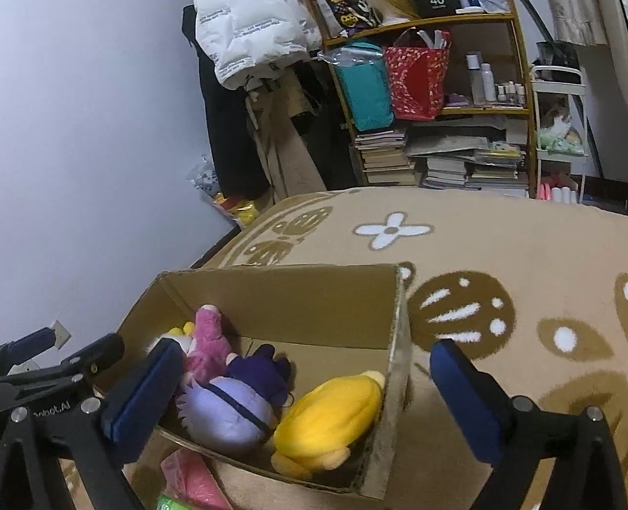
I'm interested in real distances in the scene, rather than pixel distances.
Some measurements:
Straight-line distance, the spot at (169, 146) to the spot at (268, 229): 32.8 inches.
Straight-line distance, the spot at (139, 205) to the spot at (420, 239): 42.8 inches.
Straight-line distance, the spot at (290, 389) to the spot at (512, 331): 8.8 inches.
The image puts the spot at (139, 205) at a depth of 41.1 inches.
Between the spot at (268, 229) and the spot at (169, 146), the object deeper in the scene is the spot at (169, 146).
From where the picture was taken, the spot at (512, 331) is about 9.2 inches away.
